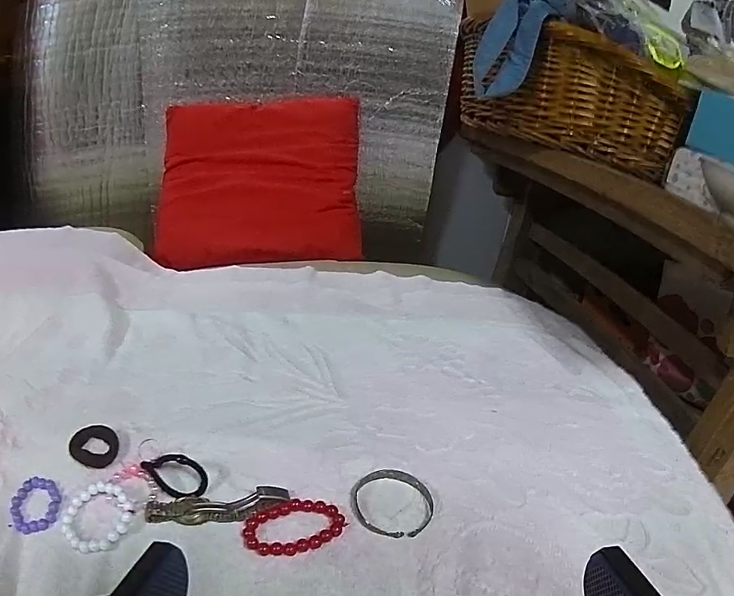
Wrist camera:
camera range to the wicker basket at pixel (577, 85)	647 mm
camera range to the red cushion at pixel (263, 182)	892 mm
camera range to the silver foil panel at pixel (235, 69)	933 mm
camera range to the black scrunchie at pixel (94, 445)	356 mm
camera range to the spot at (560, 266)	1099 mm
